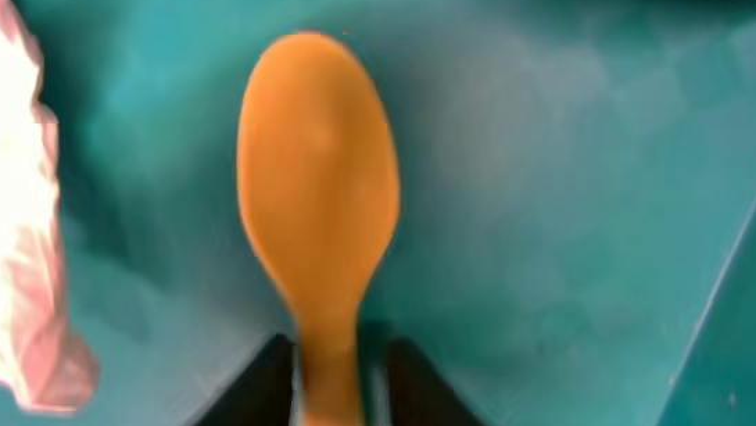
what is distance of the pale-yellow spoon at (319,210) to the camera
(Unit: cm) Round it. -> Seen from the camera, the pale-yellow spoon at (319,210) lies at a depth of 9 centimeters.
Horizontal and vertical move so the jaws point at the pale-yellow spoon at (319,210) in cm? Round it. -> To center the pale-yellow spoon at (319,210) on the tool axis, the gripper moves 0 centimeters left and 3 centimeters up.
